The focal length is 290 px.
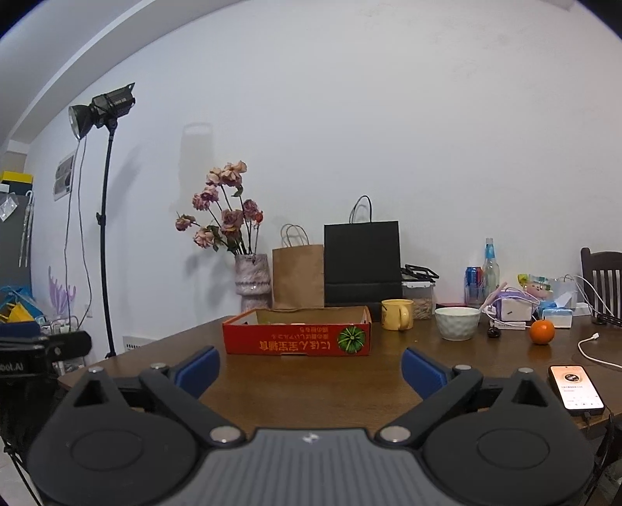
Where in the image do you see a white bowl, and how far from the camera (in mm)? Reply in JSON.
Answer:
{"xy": [457, 323], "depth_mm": 614}

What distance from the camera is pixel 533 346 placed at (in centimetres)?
50.1

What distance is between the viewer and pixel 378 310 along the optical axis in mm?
929

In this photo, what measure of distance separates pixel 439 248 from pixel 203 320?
1.033 m

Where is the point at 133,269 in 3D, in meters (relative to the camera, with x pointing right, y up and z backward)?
(-0.952, 0.061, -1.339)

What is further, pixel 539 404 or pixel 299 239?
pixel 299 239

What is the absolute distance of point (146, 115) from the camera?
4.169 feet

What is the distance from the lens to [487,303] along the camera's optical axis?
2.440 ft

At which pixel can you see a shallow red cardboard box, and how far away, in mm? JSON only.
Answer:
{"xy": [297, 335], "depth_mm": 608}

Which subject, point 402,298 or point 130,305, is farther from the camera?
point 130,305

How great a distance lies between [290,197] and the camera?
1097 mm

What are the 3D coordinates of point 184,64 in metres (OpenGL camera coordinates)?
(-0.731, 1.239, -1.192)

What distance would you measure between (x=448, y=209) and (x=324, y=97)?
2.217 feet

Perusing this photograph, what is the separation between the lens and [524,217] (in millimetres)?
872

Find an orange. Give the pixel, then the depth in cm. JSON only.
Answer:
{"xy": [541, 332], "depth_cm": 49.3}

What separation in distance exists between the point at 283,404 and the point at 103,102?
1.351 meters

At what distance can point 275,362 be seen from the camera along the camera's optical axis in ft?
1.887

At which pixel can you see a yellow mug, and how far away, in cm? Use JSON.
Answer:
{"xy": [397, 313], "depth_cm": 78.6}

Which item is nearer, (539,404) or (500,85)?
(539,404)

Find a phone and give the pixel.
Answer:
(577, 389)

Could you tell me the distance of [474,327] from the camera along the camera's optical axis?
0.618 meters

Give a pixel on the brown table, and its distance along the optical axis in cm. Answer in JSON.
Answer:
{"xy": [311, 382], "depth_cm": 47.1}

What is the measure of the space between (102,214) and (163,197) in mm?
366
